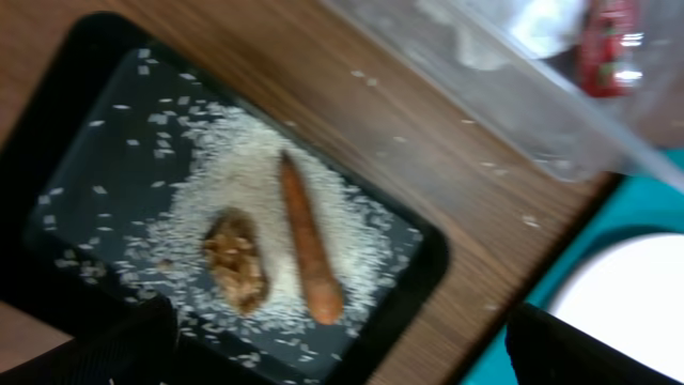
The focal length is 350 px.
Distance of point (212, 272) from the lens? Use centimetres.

24 cm

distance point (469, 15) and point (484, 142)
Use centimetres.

12 cm

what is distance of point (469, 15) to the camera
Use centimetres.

16 cm

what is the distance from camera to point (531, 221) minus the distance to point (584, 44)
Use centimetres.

5 cm

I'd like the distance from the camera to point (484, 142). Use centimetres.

26 cm

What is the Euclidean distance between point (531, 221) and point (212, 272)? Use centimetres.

24 cm

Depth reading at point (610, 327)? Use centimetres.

29 cm

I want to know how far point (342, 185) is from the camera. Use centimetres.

25 cm

